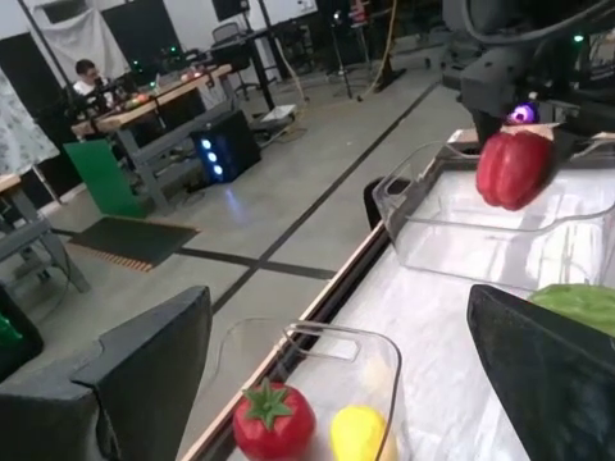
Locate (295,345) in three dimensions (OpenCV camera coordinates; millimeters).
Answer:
(-15, 132, 478)

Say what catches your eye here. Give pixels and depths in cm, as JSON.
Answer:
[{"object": "tomato", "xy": [270, 416], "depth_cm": 33.9}, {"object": "lemon", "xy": [360, 429], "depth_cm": 32.2}]

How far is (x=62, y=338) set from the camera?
225.1 centimetres

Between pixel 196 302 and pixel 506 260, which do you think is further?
pixel 506 260

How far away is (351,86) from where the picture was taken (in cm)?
479.5

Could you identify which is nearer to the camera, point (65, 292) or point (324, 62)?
point (65, 292)

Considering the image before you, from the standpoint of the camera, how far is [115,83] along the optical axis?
3.370 metres

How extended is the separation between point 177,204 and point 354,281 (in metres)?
3.148

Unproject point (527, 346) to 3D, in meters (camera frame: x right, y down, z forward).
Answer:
(0.044, 0.023, 0.082)

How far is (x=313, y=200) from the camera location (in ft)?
8.953

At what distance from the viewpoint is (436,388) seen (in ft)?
1.282

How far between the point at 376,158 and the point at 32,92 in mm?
3219

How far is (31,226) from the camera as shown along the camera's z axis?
2.402m

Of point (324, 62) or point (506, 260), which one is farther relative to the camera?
point (324, 62)

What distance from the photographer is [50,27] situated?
3631 millimetres

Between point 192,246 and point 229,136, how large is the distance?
1.164 m

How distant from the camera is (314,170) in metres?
3.153

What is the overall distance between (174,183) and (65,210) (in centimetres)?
157.4
